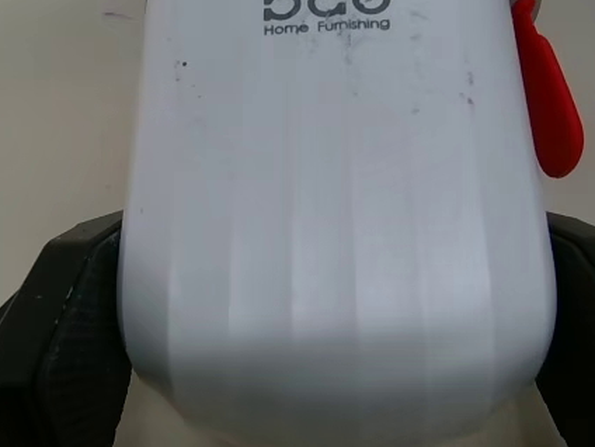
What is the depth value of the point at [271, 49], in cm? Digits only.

8

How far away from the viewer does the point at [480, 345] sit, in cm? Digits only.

7

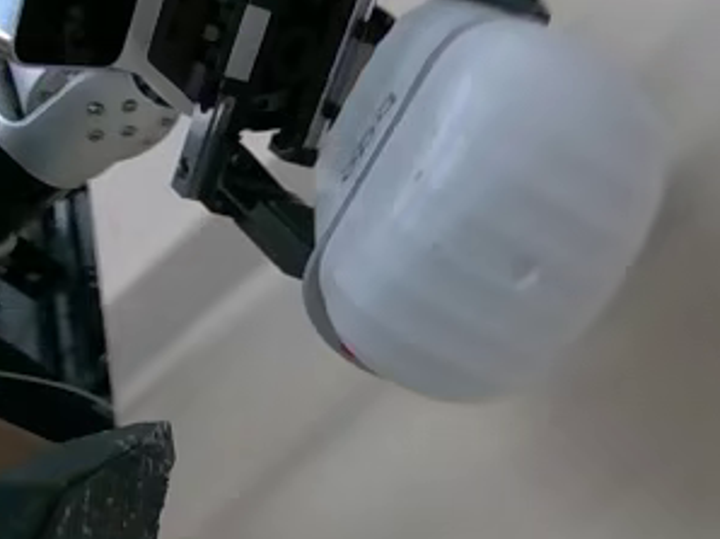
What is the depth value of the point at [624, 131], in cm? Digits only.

15

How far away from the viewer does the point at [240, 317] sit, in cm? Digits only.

38

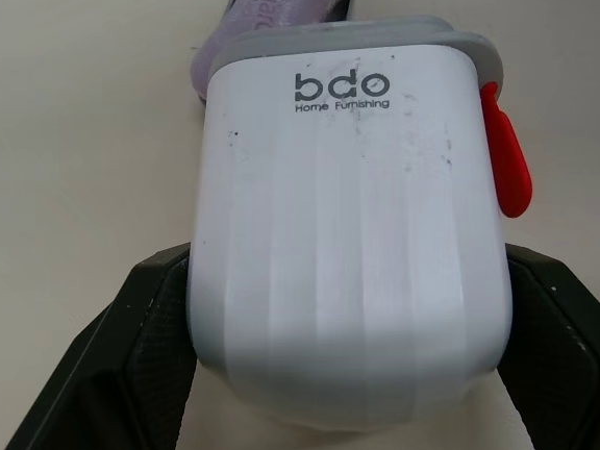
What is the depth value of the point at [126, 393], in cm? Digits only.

6

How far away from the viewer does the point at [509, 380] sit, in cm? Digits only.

8

